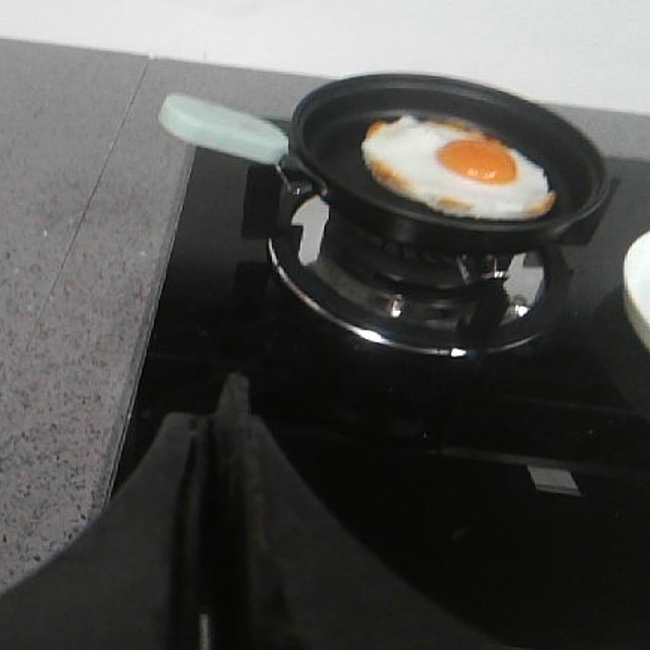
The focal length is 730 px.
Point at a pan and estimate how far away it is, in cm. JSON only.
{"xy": [327, 130], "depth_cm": 43.1}
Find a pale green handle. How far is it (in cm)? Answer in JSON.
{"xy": [200, 123], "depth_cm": 32.7}
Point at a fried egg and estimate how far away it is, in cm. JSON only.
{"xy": [444, 165], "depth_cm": 40.0}
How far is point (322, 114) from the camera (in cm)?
42.7
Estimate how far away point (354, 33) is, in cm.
64.9
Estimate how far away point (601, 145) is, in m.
0.60
